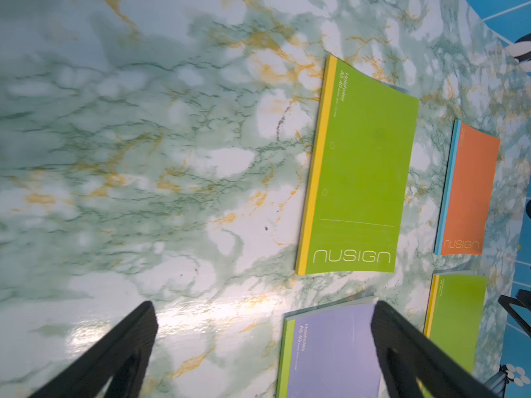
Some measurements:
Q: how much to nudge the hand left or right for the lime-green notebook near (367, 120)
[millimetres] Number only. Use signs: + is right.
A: 126
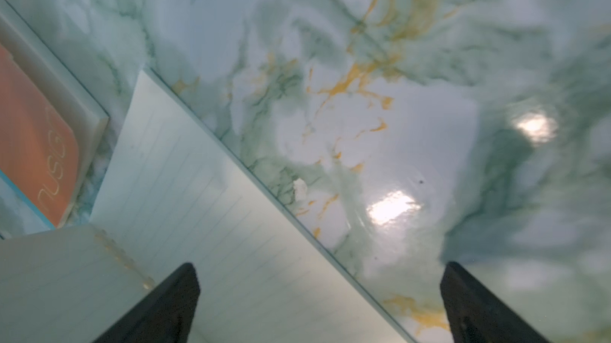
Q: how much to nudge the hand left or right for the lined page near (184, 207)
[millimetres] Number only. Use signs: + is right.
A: -70
